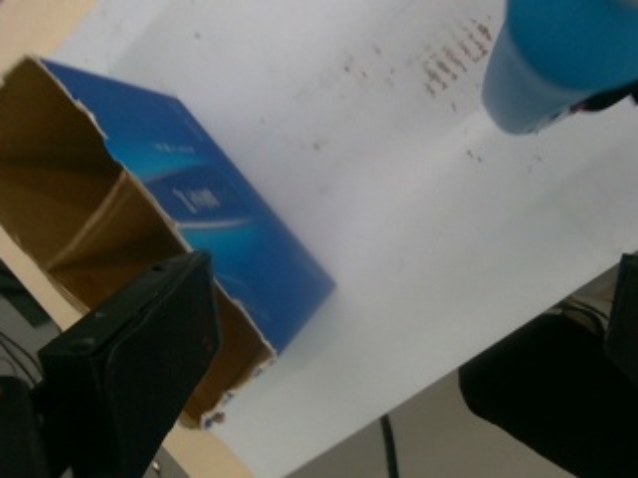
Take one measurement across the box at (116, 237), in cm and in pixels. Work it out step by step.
True size ≈ 18.2 cm
Edge pixels: (59, 290), (217, 146)
Size in the image = √((217 - 59)² + (290 - 146)²) = 214 px
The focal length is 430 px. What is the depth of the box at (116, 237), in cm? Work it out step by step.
Depth = focal length × true size / size in the image = 430 × 18.2 / 214 = 36.6 cm
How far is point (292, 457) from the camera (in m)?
0.484
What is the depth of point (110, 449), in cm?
6.3
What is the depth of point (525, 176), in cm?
39.4
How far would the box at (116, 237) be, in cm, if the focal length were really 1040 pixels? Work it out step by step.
Depth = focal length × true size / size in the image = 1040 × 18.2 / 214 = 88.4 cm
